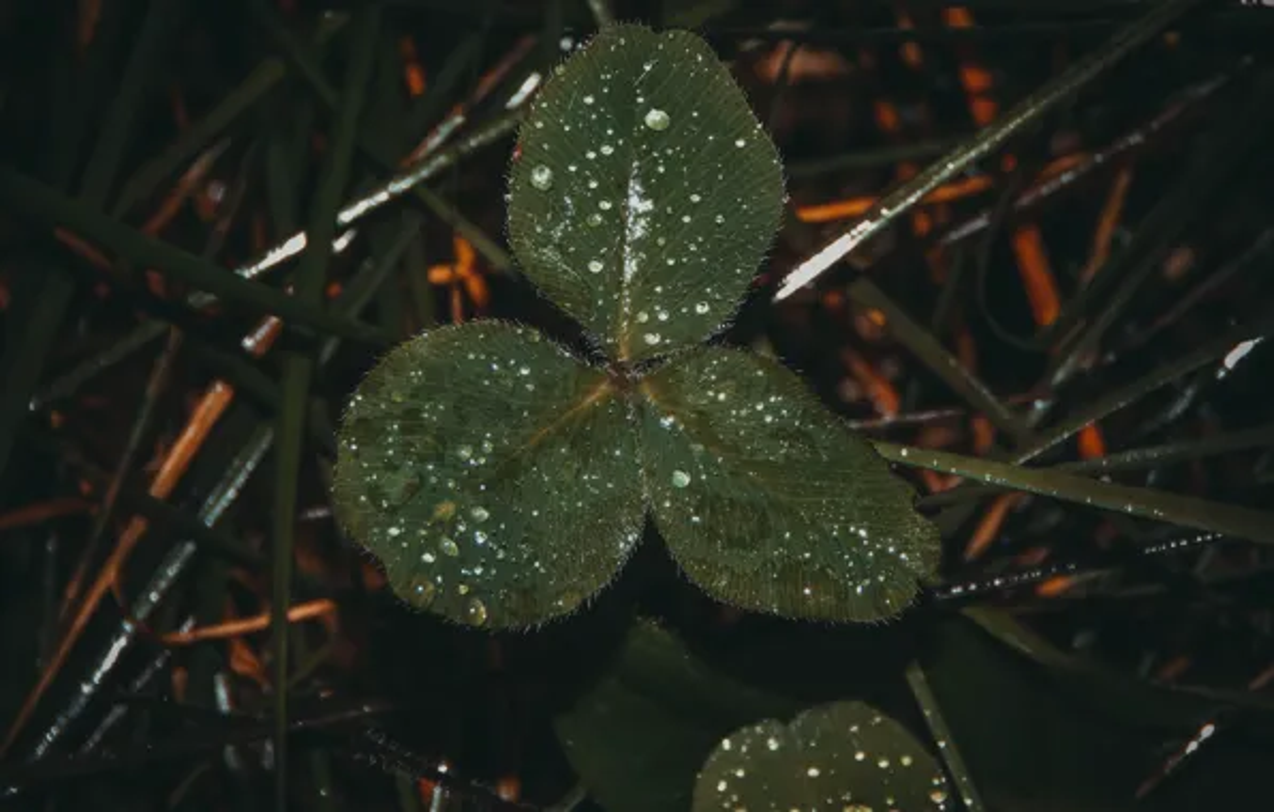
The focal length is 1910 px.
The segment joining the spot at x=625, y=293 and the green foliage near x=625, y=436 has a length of 10 mm.
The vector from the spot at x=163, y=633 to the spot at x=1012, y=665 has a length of 66 mm.
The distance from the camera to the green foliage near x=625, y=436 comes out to 132 mm.
